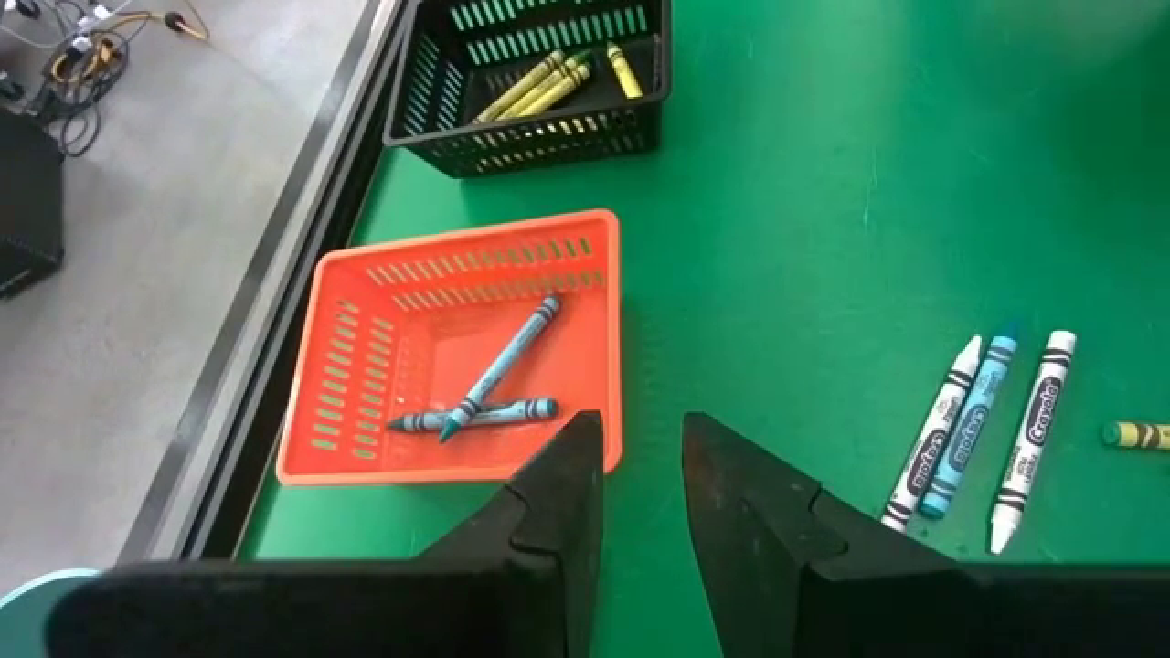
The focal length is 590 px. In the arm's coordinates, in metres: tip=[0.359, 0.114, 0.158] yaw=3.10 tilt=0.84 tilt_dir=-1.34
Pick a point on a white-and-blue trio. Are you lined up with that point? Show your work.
White-and-blue trio: pixel (969, 435)
Going straight down, the gripper lands at: (725, 537)
Gap right in the picture ≈ 0.099 m
Gap up in the picture ≈ 0.033 m
Picture right, in the arm's axes = (cos(yaw), sin(yaw)) = (cos(3.10), sin(3.10)) = (-0.999, 0.042)
Picture up, in the arm's axes = (-sin(yaw), cos(yaw)) = (-0.042, -0.999)
Move = gap right * picture right + gap up * picture up = 0.099 * (-0.999, 0.042) + 0.033 * (-0.042, -0.999) = (-0.100, -0.029) m
New position = tip + move = (0.359, 0.114) + (-0.100, -0.029) = (0.259, 0.085) m
Distance to move = sqrt((-0.100)^2 + (-0.029)^2) = 0.104 m
Lined up (within 0.02 m)? 0.104 >= 0.02, so no
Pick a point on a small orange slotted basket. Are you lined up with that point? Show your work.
Small orange slotted basket: pixel (373, 357)
Going straight down, the gripper lands at: (725, 537)
Gap right in the picture ≈ -0.169 m
Gap up in the picture ≈ 0.094 m
Picture right, in the arm's axes = (cos(yaw), sin(yaw)) = (cos(3.10), sin(3.10)) = (-0.999, 0.042)
Picture up, in the arm's axes = (-sin(yaw), cos(yaw)) = (-0.042, -0.999)
Move = gap right * picture right + gap up * picture up = -0.169 * (-0.999, 0.042) + 0.094 * (-0.042, -0.999) = (0.165, -0.101) m
New position = tip + move = (0.359, 0.114) + (0.165, -0.101) = (0.524, 0.013) m
Distance to move = sqrt(0.165^2 + (-0.101)^2) = 0.193 m
Lined up (within 0.02 m)? 0.193 >= 0.02, so no
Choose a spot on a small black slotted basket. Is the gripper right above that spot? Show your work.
Small black slotted basket: pixel (531, 127)
Going straight down, the gripper lands at: (725, 537)
Gap right in the picture ≈ -0.073 m
Gap up in the picture ≈ 0.200 m
Picture right, in the arm's axes = (cos(yaw), sin(yaw)) = (cos(3.10), sin(3.10)) = (-0.999, 0.042)
Picture up, in the arm's axes = (-sin(yaw), cos(yaw)) = (-0.042, -0.999)
Move = gap right * picture right + gap up * picture up = -0.073 * (-0.999, 0.042) + 0.200 * (-0.042, -0.999) = (0.065, -0.203) m
New position = tip + move = (0.359, 0.114) + (0.065, -0.203) = (0.424, -0.089) m
Distance to move = sqrt(0.065^2 + (-0.203)^2) = 0.213 m
Lined up (within 0.02 m)? 0.213 >= 0.02, so no
